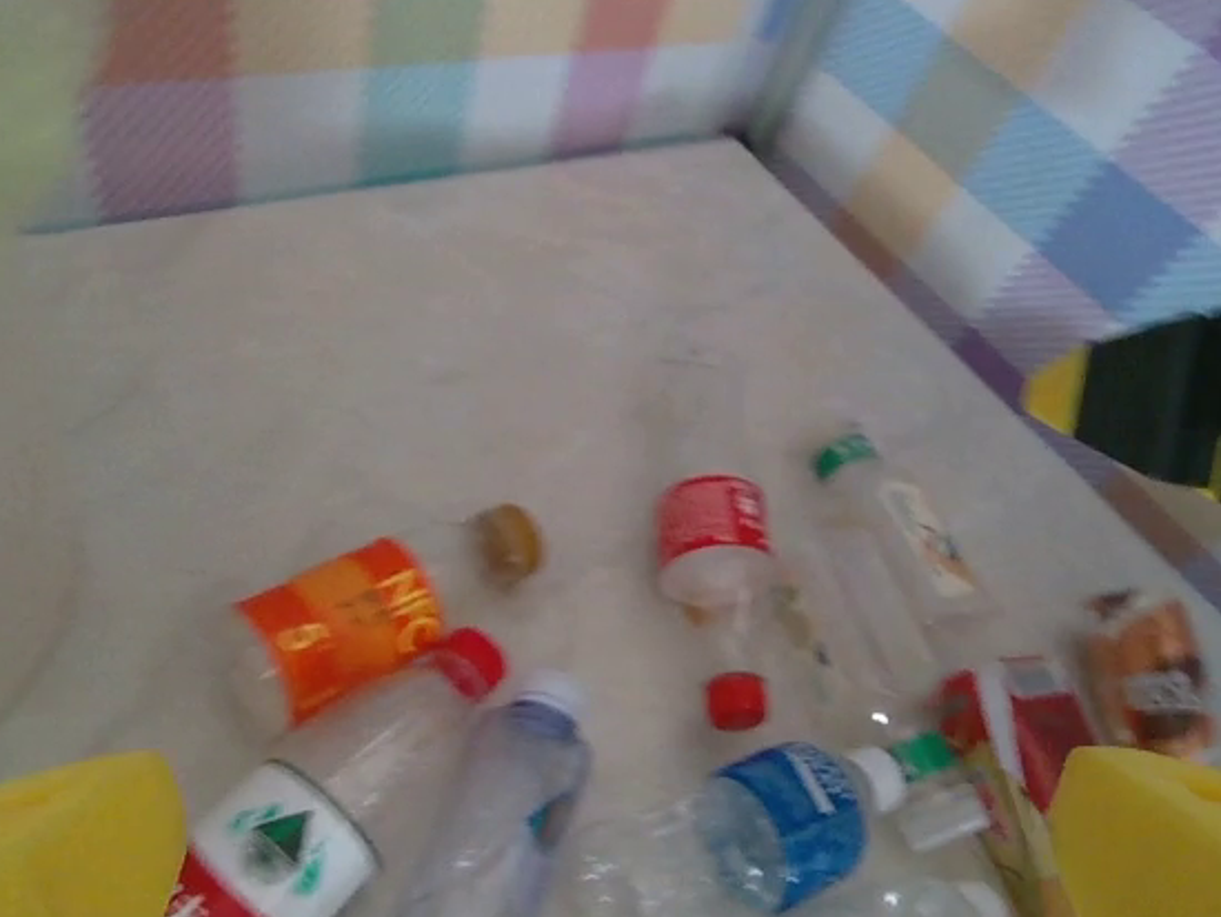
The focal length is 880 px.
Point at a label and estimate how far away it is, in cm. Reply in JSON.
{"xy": [358, 618], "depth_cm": 36.2}
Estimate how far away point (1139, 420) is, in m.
0.311
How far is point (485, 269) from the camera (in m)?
0.612
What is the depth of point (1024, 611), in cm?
56.7
